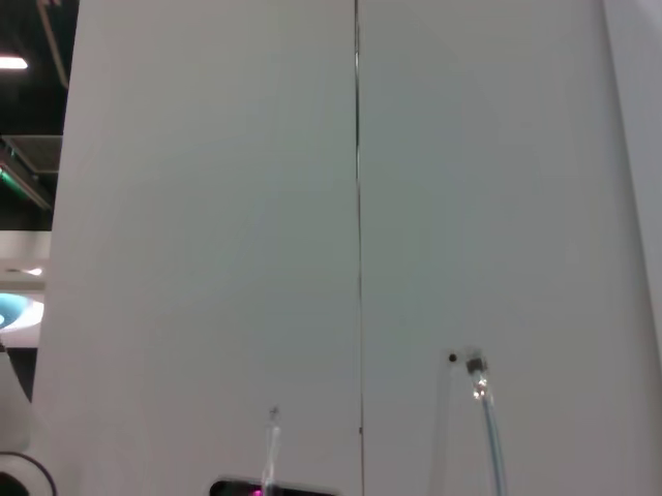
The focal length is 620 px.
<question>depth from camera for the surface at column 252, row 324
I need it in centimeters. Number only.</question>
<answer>77.6</answer>
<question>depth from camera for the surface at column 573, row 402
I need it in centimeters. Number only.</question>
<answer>73.6</answer>
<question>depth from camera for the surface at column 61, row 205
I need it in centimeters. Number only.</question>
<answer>82.0</answer>
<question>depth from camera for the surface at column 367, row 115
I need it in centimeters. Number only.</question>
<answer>81.8</answer>
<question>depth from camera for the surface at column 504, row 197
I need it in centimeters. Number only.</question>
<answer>78.9</answer>
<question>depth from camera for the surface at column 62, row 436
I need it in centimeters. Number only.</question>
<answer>75.8</answer>
